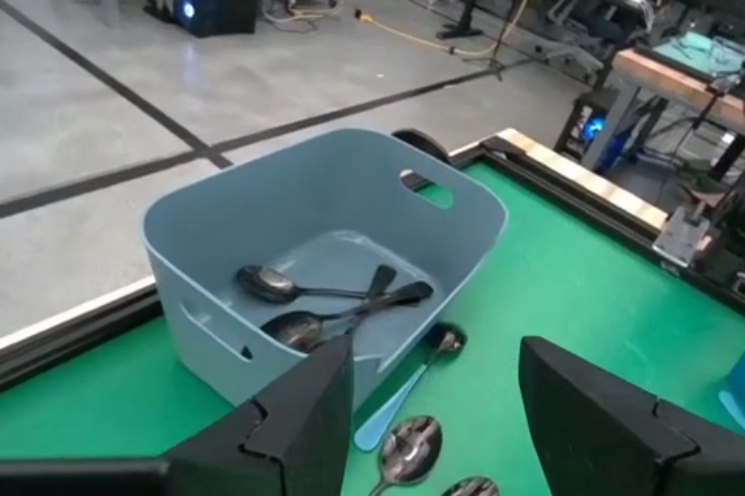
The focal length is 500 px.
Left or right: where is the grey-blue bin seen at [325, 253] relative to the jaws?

left

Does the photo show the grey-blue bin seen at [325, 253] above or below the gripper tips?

above

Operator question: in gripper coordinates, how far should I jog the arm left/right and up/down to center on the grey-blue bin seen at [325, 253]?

7.9 centimeters to the left / 10.2 centimeters down

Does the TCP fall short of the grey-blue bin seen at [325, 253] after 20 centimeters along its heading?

yes

